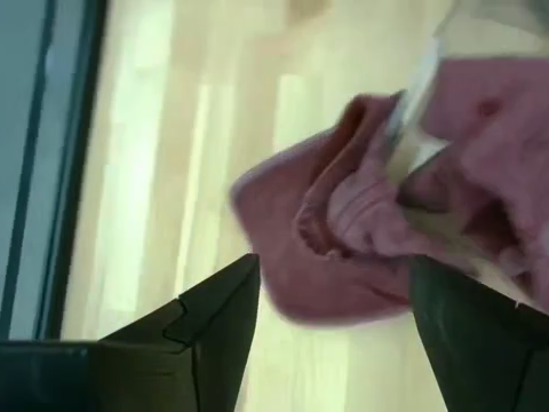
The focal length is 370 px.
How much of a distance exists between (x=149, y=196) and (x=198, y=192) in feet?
0.218

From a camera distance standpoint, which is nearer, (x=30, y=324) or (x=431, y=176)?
(x=431, y=176)

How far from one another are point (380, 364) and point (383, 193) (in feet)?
0.555

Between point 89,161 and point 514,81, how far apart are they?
46.1 centimetres

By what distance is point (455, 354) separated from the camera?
7.8cm

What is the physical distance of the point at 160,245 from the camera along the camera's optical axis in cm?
42.1

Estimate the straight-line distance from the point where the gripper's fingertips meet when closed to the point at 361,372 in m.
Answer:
0.254

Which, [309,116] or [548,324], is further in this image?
[309,116]

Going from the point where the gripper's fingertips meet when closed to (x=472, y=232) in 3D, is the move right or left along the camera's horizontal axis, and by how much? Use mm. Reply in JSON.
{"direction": "right", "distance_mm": 107}

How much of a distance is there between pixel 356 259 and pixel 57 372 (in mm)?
247

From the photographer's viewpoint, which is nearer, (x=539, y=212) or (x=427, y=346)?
(x=427, y=346)

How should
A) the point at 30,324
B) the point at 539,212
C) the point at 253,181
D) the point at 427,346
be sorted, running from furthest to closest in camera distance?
1. the point at 30,324
2. the point at 253,181
3. the point at 539,212
4. the point at 427,346

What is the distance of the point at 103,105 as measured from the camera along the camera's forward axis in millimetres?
487

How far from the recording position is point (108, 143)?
474mm

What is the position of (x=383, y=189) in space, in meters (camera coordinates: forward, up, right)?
(0.232, 0.011, 0.070)

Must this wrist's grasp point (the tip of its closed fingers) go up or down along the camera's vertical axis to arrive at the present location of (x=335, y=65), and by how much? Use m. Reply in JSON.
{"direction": "up", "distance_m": 0.162}

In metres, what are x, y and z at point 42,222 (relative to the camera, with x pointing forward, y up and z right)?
(0.488, -0.021, -0.293)

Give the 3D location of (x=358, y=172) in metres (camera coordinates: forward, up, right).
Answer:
(0.245, 0.023, 0.057)

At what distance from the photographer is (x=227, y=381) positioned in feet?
0.257

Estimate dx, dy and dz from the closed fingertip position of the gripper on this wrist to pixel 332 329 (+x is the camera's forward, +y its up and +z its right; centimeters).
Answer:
(22.7, -9.3, 3.5)

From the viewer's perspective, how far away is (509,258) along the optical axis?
0.212 metres

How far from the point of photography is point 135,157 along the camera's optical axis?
0.454 metres

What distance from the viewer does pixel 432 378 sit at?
0.970 ft

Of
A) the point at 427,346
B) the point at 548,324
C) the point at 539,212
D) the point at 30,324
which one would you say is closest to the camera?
the point at 548,324

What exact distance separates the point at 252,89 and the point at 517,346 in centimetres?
38.3

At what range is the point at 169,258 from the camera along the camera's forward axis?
41.5cm

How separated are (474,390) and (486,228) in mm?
177
